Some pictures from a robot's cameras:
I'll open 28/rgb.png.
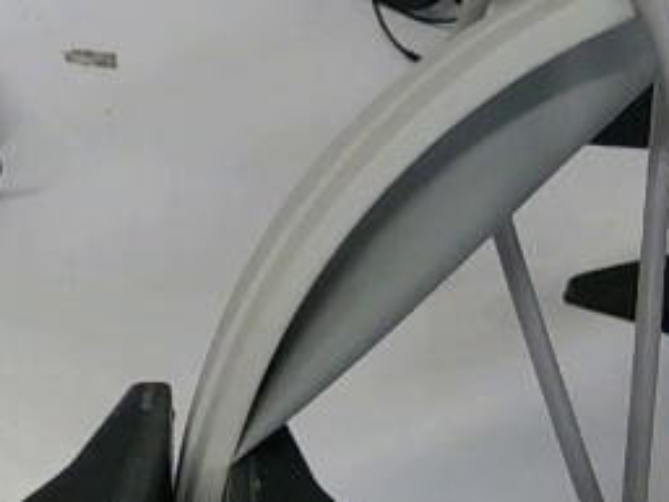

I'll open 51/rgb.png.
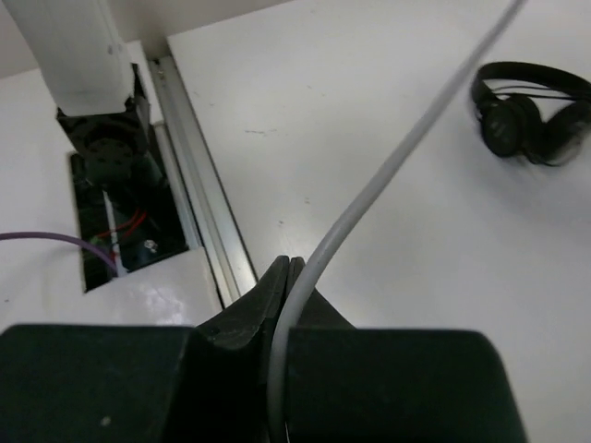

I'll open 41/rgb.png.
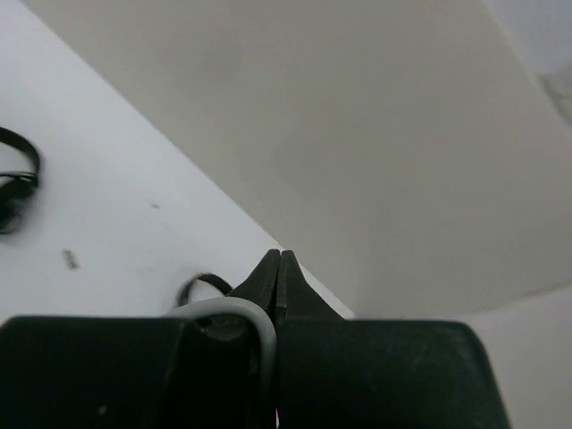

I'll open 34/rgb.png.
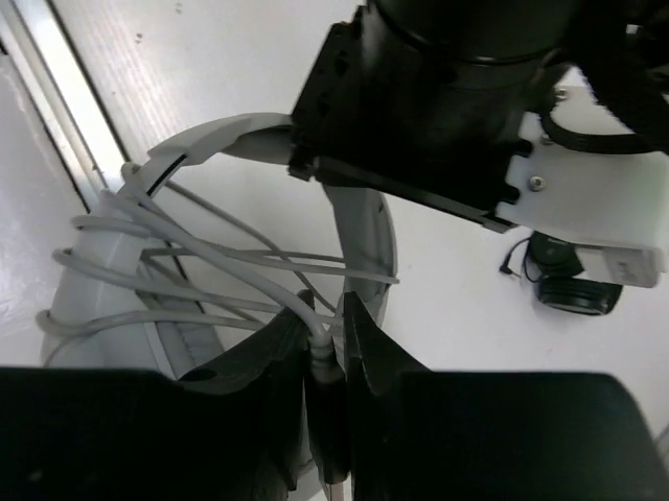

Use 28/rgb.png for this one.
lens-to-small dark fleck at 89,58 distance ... 59.4cm
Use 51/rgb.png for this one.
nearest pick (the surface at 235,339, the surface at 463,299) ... the surface at 235,339
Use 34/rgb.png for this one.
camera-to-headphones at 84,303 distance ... 14.2cm
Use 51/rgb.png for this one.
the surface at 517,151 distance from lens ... 40.7cm
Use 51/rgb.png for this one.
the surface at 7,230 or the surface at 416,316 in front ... the surface at 416,316
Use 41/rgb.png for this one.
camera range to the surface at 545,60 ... 50.2cm
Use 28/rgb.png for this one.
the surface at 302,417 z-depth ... 54.6cm
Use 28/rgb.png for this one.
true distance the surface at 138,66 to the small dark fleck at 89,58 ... 2.9cm
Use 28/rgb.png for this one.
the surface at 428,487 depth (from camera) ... 54.5cm
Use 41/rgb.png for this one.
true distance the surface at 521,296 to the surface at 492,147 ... 33.6cm
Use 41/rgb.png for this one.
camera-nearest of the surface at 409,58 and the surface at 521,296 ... the surface at 409,58
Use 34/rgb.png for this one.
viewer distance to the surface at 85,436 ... 3.0cm
